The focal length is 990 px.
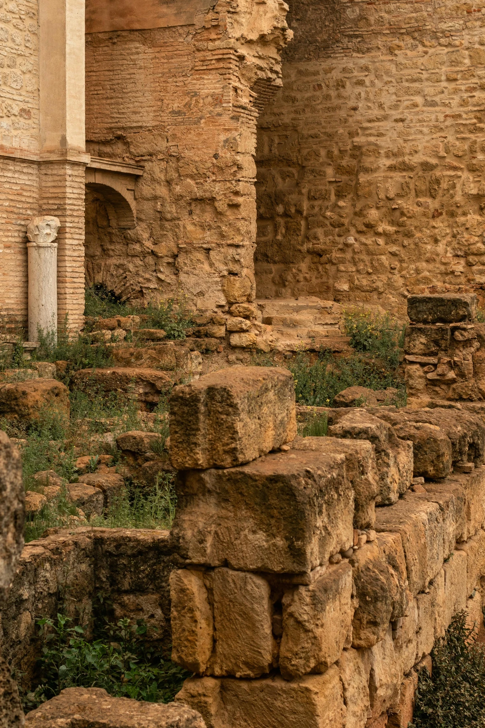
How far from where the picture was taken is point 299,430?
7852 millimetres

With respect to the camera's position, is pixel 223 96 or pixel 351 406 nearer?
pixel 351 406

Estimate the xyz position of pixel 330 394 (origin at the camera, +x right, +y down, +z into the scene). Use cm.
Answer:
(106, 37, 1191)

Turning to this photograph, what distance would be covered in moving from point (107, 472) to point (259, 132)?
10134mm

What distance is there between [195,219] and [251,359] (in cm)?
216

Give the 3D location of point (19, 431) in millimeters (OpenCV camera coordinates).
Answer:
(-1896, 569, 8414)

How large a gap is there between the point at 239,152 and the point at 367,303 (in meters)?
3.51

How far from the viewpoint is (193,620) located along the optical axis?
3859mm

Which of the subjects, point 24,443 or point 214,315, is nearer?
point 24,443

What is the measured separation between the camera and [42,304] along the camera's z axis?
12.2 m

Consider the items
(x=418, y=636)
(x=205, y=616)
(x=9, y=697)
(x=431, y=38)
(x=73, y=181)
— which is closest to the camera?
(x=9, y=697)

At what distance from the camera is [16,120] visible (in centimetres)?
1223

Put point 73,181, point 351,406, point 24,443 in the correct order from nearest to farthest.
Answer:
point 24,443 → point 351,406 → point 73,181

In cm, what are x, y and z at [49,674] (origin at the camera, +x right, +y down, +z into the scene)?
(-88, 141, 449)

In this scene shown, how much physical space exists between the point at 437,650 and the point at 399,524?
972 mm

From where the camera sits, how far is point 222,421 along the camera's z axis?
12.4ft

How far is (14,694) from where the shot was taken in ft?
7.59

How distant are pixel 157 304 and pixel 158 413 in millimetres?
4376

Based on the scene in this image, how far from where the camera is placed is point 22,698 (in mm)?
4217

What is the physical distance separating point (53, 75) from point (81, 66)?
438mm

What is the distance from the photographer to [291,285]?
641 inches

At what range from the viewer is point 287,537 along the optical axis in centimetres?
370
